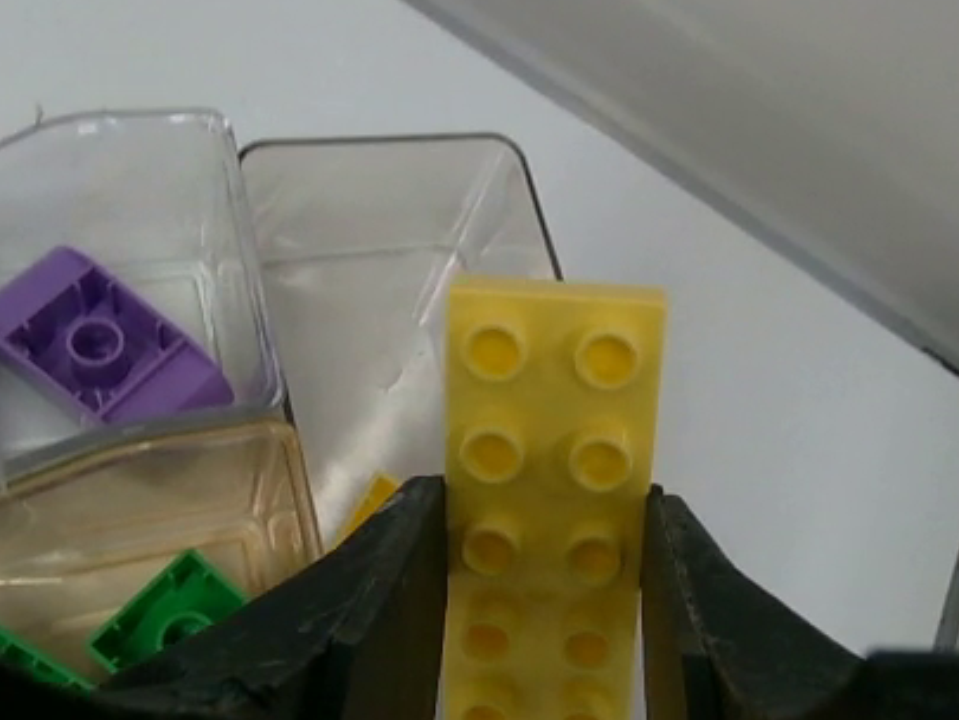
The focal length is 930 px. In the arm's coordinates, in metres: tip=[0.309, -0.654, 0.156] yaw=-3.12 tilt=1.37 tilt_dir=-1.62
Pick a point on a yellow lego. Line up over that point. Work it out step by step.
Yellow lego: pixel (552, 363)
Spot straight below the gripper: (544, 510)
Offset right in the picture ≈ -0.007 m
Offset up in the picture ≈ 0.013 m
Picture right, in the arm's axes = (cos(yaw), sin(yaw)) = (cos(-3.12), sin(-3.12)) = (-1.000, -0.022)
Picture up, in the arm's axes = (-sin(yaw), cos(yaw)) = (0.022, -1.000)
Move = offset right × picture right + offset up × picture up = -0.007 × (-1.000, -0.022) + 0.013 × (0.022, -1.000) = (0.007, -0.013) m
Target = tip + move = (0.309, -0.654) + (0.007, -0.013) = (0.316, -0.667) m
Distance to move = √(0.007² + (-0.013)²) = 0.015 m
Lined up before moving (within 0.02 m)? 0.015 < 0.02, so yes
